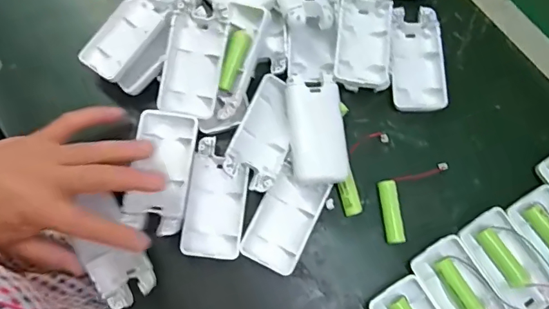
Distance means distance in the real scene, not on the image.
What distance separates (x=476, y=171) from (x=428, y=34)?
0.13 m

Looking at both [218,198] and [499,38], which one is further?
[499,38]

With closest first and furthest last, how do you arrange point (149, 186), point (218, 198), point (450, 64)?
point (149, 186), point (218, 198), point (450, 64)

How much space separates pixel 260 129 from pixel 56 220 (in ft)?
0.54

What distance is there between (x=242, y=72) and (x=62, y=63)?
0.17 metres

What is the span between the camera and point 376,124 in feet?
1.28

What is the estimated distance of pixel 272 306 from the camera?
1.168ft

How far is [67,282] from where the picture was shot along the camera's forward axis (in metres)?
0.36

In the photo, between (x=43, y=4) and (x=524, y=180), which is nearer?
(x=524, y=180)

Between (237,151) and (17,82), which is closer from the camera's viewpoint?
(237,151)

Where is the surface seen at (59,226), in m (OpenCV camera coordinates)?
(-0.152, 0.051, 0.323)

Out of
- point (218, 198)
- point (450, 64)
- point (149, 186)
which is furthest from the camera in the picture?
point (450, 64)

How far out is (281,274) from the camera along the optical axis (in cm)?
35.2

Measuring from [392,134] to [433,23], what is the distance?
10.9 centimetres

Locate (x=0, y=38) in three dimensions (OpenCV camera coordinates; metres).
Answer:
(-0.243, -0.103, 0.405)

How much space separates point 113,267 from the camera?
35.2 cm

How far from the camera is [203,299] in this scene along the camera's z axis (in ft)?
1.16

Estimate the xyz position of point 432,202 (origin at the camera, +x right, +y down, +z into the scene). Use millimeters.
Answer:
(131, 39, 369)

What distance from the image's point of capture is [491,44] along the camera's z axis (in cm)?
40.9

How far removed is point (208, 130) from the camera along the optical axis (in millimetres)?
372

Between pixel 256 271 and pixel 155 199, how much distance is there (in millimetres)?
96

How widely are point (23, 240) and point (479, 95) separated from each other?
0.39 meters

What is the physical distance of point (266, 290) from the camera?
13.99 inches
